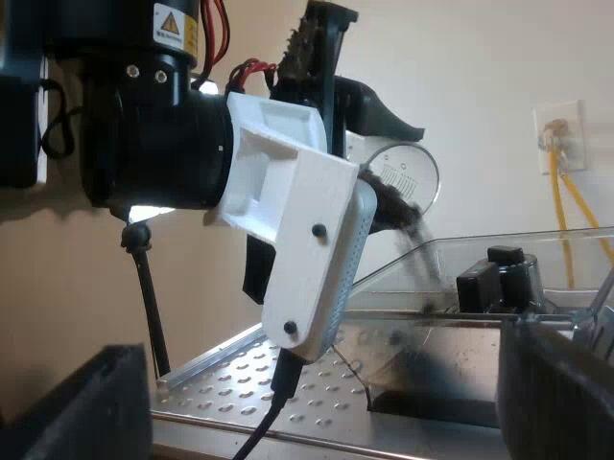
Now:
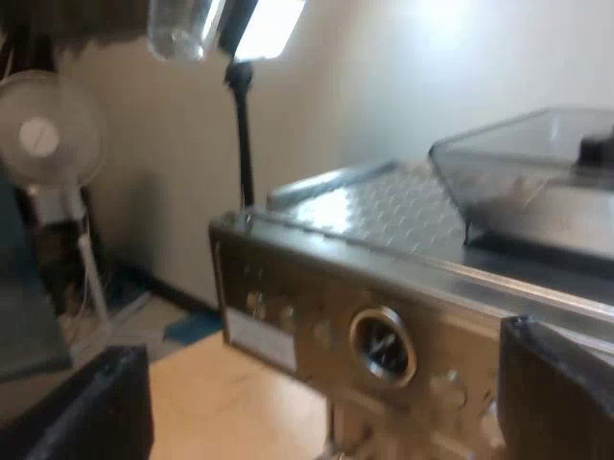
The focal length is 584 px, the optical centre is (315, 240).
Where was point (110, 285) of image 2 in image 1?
out of view
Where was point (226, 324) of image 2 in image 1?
out of view
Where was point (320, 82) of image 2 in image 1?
[222, 236]
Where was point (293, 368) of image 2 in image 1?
out of view
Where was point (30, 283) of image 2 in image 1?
out of view
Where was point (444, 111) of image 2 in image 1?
hidden
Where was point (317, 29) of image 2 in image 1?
hidden
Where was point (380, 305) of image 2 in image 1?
out of view
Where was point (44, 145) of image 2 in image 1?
out of view
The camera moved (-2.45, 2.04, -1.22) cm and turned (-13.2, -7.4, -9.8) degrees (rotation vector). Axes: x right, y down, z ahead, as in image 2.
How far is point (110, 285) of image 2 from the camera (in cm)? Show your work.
Same point in image 1: out of view, so can't triangulate
Estimated depth ≈ 254.0 cm
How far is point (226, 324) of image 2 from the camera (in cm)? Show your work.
Same point in image 1: out of view, so can't triangulate
Estimated depth ≈ 41.6 cm
